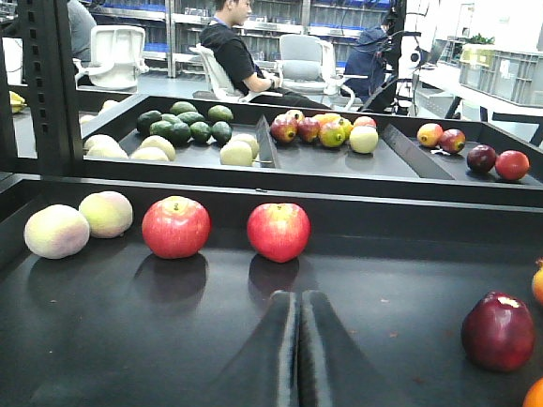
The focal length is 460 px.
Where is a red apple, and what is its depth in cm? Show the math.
Pixel: (175, 224)
Endpoints: (142, 227), (210, 227)
Span in pixels = 210 − 142 = 68 px
True span ≈ 10.0 cm
Distance = focal length × true span / span in pixels = 460 × 10.0 / 68 = 67.6 cm
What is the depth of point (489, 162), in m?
1.26
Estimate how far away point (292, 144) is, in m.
1.42
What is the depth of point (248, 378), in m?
0.08
